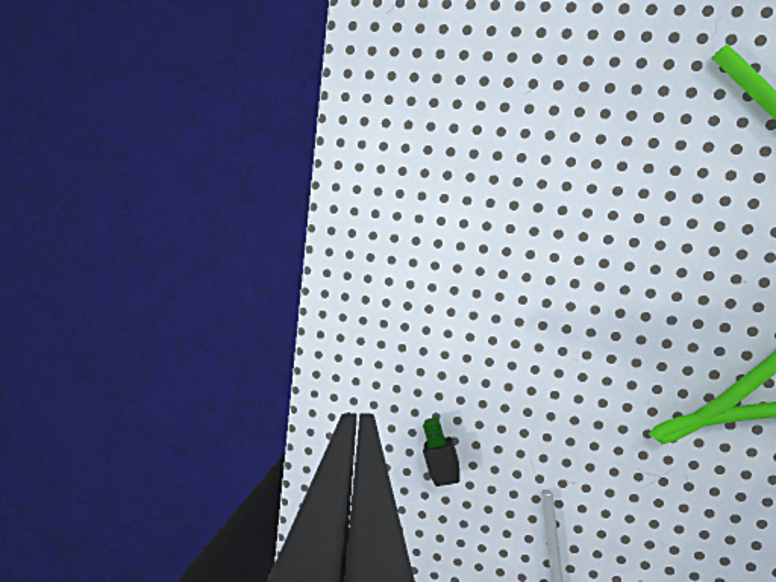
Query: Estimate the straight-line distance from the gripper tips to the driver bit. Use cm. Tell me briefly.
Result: I estimate 12.7 centimetres.
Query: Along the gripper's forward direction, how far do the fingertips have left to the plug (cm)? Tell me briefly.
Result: It's 1.8 centimetres.
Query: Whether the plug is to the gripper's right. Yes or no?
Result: Yes.
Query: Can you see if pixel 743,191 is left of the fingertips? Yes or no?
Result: No.
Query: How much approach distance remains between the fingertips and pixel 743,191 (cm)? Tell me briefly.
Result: Approx. 7.5 centimetres.
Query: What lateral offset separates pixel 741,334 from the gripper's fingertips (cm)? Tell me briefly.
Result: 16.6 centimetres to the right, more or less.
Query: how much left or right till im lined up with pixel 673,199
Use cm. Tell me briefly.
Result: 13.5 centimetres to the right or so.
